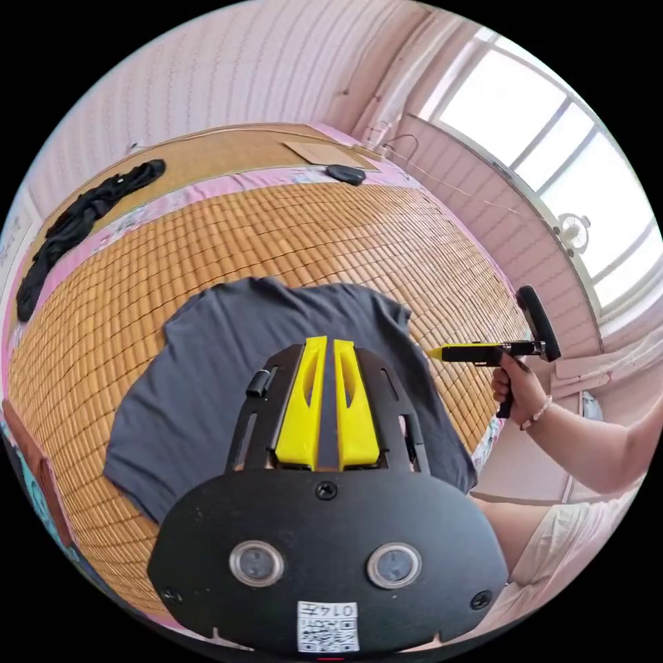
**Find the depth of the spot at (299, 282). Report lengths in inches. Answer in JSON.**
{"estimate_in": 14.7}

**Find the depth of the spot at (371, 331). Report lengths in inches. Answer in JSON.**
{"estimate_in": 14.7}

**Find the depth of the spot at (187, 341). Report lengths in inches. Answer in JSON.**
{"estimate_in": 10.4}

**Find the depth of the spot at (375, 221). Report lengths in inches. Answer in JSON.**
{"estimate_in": 21.4}

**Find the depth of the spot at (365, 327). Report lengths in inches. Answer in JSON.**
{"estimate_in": 14.6}

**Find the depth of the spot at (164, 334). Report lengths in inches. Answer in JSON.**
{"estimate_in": 10.1}

